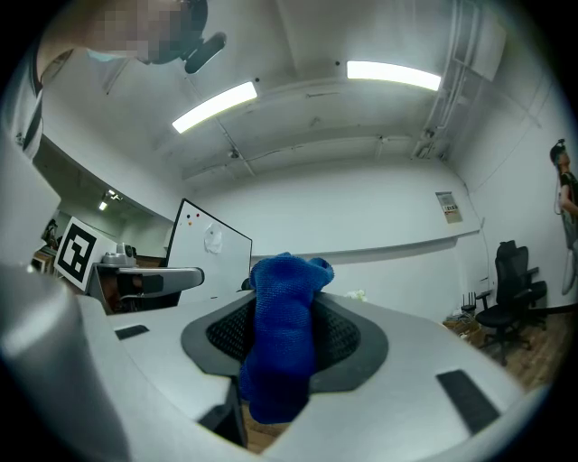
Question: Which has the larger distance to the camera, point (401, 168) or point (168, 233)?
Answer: Point (168, 233).

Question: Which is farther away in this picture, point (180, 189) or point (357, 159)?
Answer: Point (180, 189).

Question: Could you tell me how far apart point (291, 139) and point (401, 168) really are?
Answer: 6.3 ft.

